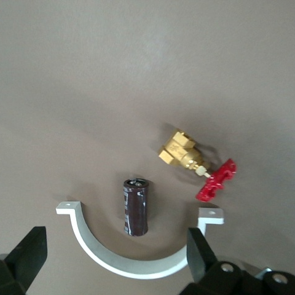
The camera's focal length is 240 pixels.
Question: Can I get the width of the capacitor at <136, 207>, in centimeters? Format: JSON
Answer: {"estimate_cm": 2.5}

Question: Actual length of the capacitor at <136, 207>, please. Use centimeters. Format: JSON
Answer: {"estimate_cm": 6.6}

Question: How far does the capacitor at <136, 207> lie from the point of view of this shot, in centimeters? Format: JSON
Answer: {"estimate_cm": 26.6}

